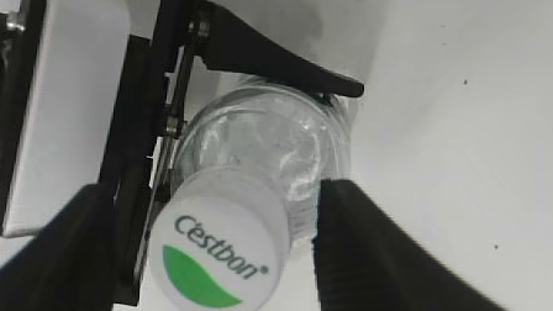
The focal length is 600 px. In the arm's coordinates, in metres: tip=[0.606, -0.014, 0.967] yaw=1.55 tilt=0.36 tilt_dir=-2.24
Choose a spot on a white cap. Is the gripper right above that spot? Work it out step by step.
White cap: pixel (219, 240)
Going straight down, the gripper lands at: (232, 206)
Offset right in the picture ≈ -0.003 m
Offset up in the picture ≈ -0.007 m
Picture right, in the arm's axes = (cos(yaw), sin(yaw)) = (cos(1.55), sin(1.55)) = (0.021, 1.000)
Picture up, in the arm's axes = (-sin(yaw), cos(yaw)) = (-1.000, 0.021)
Move = offset right × picture right + offset up × picture up = -0.003 × (0.021, 1.000) + (-0.007) × (-1.000, 0.021) = (0.007, -0.003) m
Goal = tip + move = (0.606, -0.014) + (0.007, -0.003) = (0.613, -0.017) m
Length of the move = √(0.007² + (-0.003)²) = 0.008 m
Lined up (within 0.02 m)? 0.008 < 0.02, so yes
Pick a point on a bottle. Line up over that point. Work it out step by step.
Bottle: pixel (254, 153)
Going straight down, the gripper lands at: (232, 206)
Offset right in the picture ≈ -0.010 m (measured in the arm's xy plane; from this camera angle, the point appears right of the landing spot)
Offset up in the picture ≈ -0.008 m (measured in the arm's xy plane; from this camera angle, the point appears above the landing spot)
Picture right, in the arm's axes = (cos(yaw), sin(yaw)) = (cos(1.55), sin(1.55)) = (0.021, 1.000)
Picture up, in the arm's axes = (-sin(yaw), cos(yaw)) = (-1.000, 0.021)
Move = offset right × picture right + offset up × picture up = -0.010 × (0.021, 1.000) + (-0.008) × (-1.000, 0.021) = (0.008, -0.010) m
Goal = tip + move = (0.606, -0.014) + (0.008, -0.010) = (0.614, -0.024) m
Length of the move = √(0.008² + (-0.010)²) = 0.013 m
Lined up before moving (within 0.02 m)? 0.013 < 0.02, so yes
